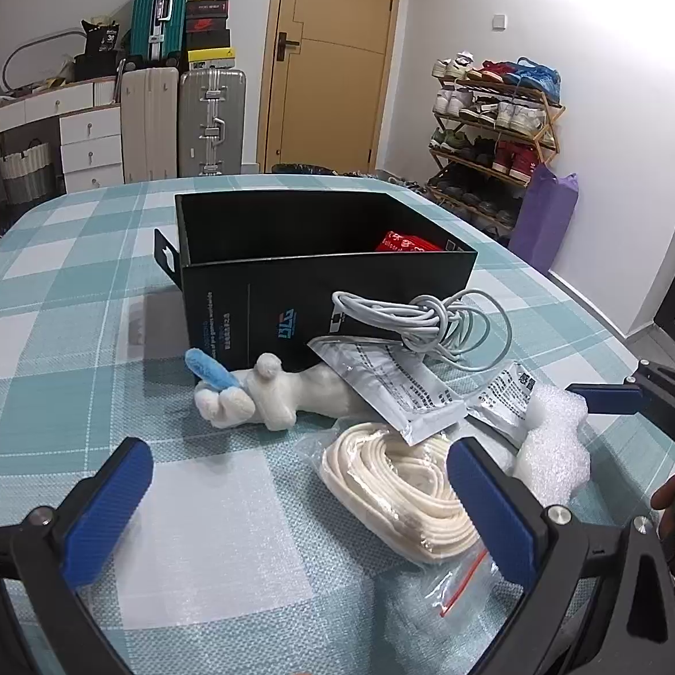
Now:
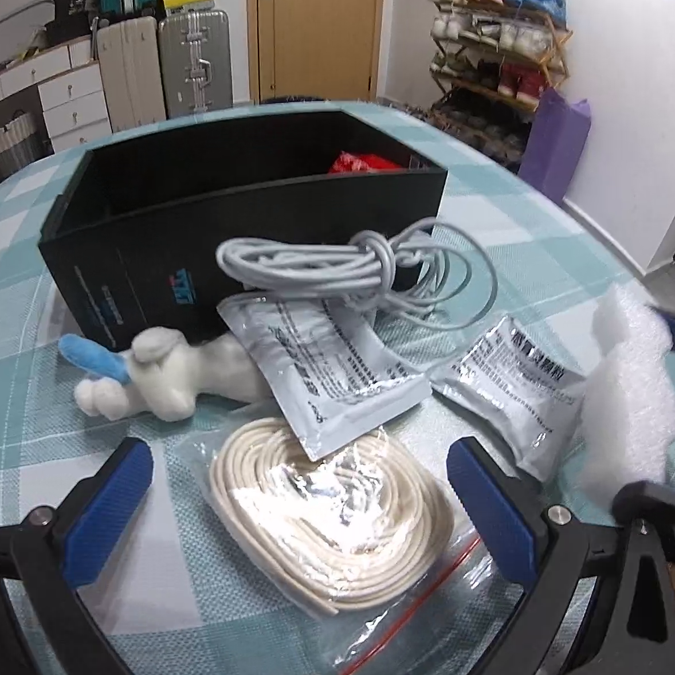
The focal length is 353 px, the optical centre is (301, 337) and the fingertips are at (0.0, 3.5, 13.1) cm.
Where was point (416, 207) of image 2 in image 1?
[452, 279]
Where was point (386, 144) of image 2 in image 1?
[427, 227]
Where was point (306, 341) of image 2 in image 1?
[379, 374]
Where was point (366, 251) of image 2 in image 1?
[425, 309]
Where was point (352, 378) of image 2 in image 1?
[416, 400]
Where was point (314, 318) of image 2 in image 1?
[382, 358]
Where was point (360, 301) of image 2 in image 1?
[421, 345]
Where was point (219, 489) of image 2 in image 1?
[335, 474]
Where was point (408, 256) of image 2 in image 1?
[451, 314]
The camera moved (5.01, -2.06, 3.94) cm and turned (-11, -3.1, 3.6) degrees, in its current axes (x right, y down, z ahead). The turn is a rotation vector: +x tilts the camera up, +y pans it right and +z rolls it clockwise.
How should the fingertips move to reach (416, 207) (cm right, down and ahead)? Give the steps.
Match in image 1: (452, 279)
Lens distortion: too large to triangulate
Depth ≈ 15.2 cm
Right of the camera ≈ 5.4 cm
Down from the camera ≈ -6.2 cm
Offset = (right, down, depth) − fingertips = (5.4, -6.2, 15.2) − (0.0, 3.5, 13.1) = (5.4, -9.7, 2.1) cm
If I closed now, would that point be between the fingertips? no
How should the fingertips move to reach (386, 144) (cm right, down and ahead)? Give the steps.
Match in image 1: (427, 227)
Lens distortion: large, but it mostly cancels out here
With the camera's turn undone = (427, 227) rotated by (11, 3.1, -3.6) degrees = (451, 134)
Disparity in x = 451 − 386 = 65 px
Pixels from centre = 451 − 301 = 150 px
Depth = (focal length × move right − pixels from centre × move ahead) ÷ disparity = (353 × 5.01 − 150 × 3.94) ÷ 65 = (1768.53 − 591) ÷ 65 = 1177.53 ÷ 65 = 18.1 cm
Right of the camera ≈ 5.0 cm
Down from the camera ≈ -11.4 cm
Offset = (right, down, depth) − fingertips = (5.0, -11.4, 18.1) − (0.0, 3.5, 13.1) = (5.0, -14.9, 5.0) cm
If I closed now, would that point be between the fingertips? no
